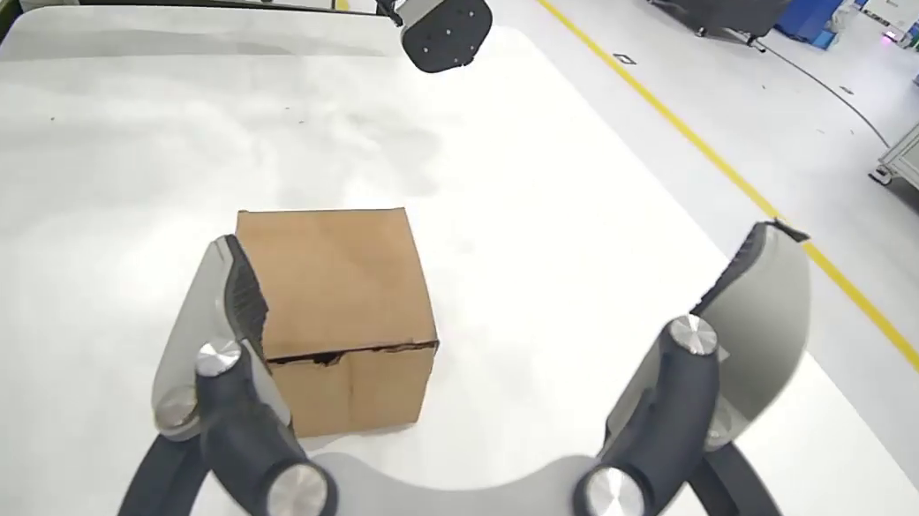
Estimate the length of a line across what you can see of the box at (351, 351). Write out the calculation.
Actual size ≈ 11.2 cm
Edges: (320, 210), (369, 429)
Apparent size = √((369 − 320)² + (429 − 210)²) = 224 px
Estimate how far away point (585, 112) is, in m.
0.503
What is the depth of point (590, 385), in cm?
26.4
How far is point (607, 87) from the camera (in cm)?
230.1
